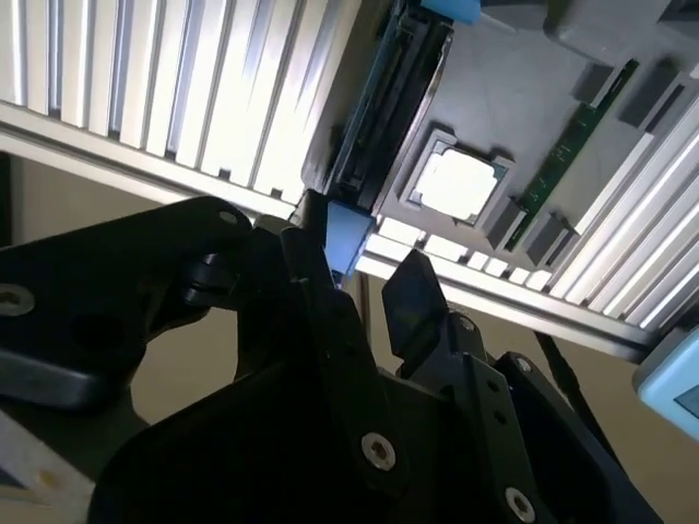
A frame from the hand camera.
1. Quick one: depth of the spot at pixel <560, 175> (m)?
0.277
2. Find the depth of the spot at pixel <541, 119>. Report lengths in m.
0.281
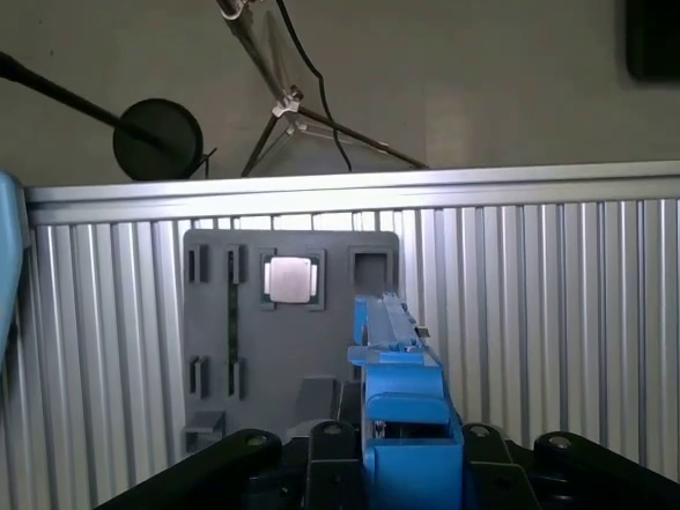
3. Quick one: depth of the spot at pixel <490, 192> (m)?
0.445
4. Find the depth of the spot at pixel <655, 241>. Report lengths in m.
0.444
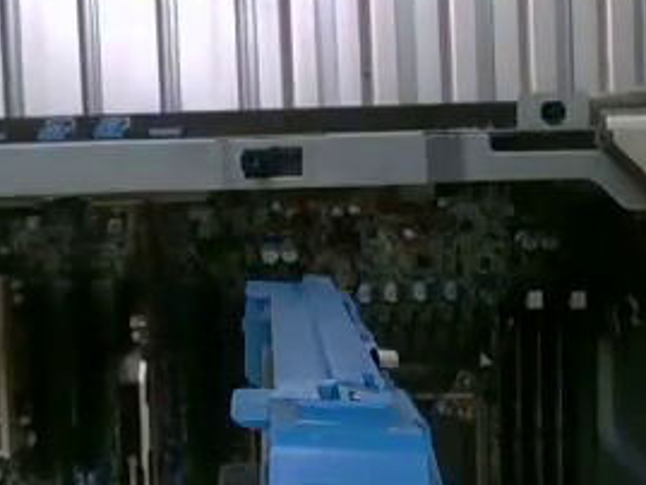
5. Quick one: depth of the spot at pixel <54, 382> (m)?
0.456
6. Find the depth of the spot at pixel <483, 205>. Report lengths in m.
0.468
